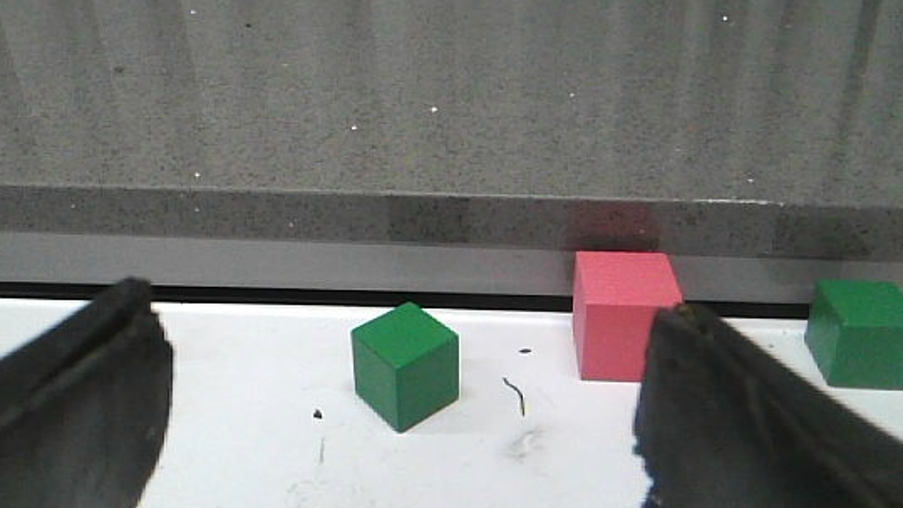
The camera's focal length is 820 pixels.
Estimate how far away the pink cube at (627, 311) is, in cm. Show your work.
Physical size ≈ 8.2 cm
Edge pixels: (627, 252), (627, 379)
Size in pixels = 379 - 252 = 127 px
Distance from the camera = focal length * physical size / size in pixels = 820 * 8.2 / 127 = 52.9 cm
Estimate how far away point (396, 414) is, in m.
0.486
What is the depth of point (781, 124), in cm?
65.8
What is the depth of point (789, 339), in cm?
56.5
